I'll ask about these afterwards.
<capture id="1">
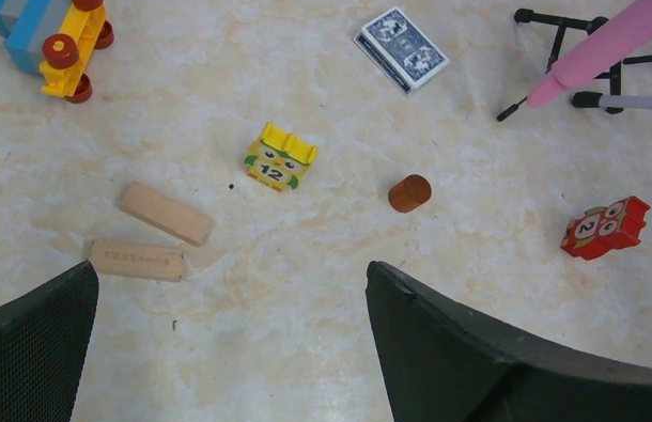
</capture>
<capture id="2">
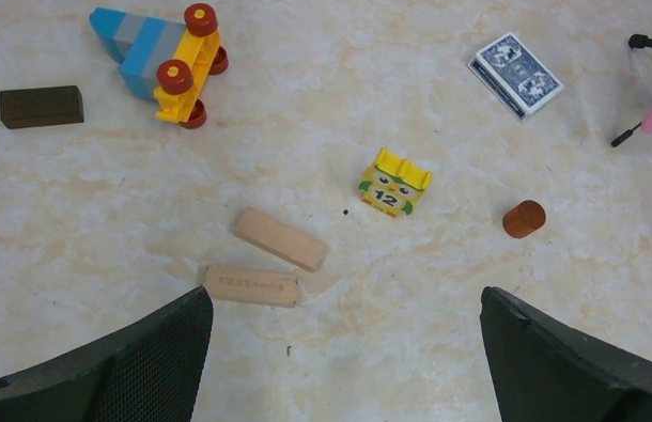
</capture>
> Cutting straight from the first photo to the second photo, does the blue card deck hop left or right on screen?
right
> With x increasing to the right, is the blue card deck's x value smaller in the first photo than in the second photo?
yes
